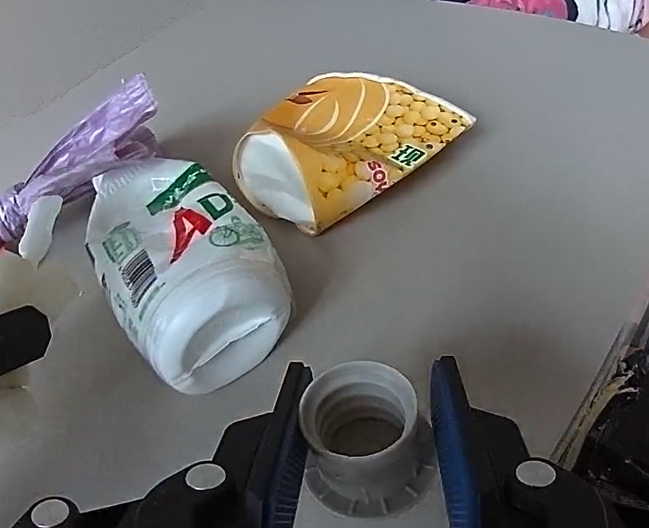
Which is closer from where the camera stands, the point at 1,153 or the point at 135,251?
the point at 135,251

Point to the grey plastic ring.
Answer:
(361, 429)

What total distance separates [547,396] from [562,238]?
0.219 ft

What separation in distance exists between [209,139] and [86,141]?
8.5 cm

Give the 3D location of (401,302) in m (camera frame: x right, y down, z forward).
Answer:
(0.027, 0.014, 0.182)

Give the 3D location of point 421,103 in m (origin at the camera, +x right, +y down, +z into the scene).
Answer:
(0.043, -0.073, 0.226)

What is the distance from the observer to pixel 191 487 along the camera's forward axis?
7.7 centimetres

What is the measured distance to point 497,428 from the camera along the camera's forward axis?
91mm

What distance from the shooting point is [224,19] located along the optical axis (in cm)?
45.4

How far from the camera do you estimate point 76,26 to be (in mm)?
420

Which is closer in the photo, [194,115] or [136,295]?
[136,295]

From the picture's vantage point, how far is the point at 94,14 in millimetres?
427

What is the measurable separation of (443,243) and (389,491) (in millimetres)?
111

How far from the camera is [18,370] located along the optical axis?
0.492 feet

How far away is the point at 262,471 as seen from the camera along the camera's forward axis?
0.082 metres

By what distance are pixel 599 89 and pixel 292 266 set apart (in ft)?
0.616

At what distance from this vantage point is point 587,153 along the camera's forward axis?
20.9 cm

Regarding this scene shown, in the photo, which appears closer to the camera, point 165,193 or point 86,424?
point 86,424
